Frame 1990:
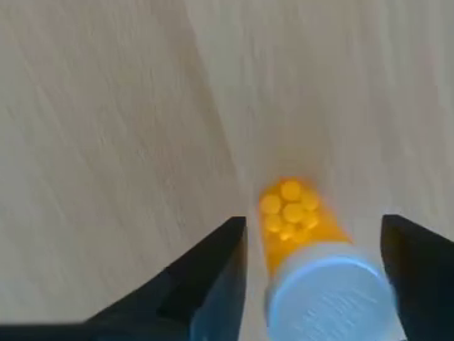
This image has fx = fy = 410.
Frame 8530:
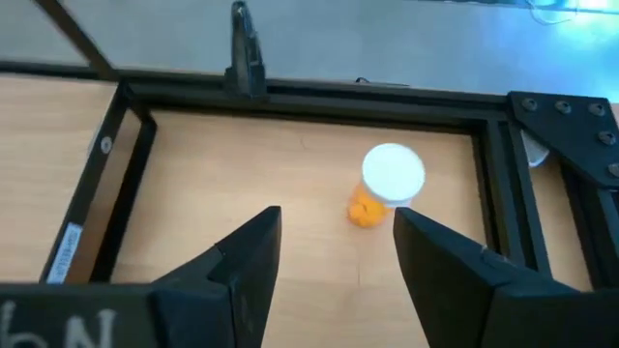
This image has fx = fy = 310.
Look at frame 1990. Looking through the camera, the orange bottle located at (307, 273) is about 87 mm away.
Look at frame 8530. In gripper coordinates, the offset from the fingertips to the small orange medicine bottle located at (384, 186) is 20 mm to the right, 6 mm up and 22 mm forward.
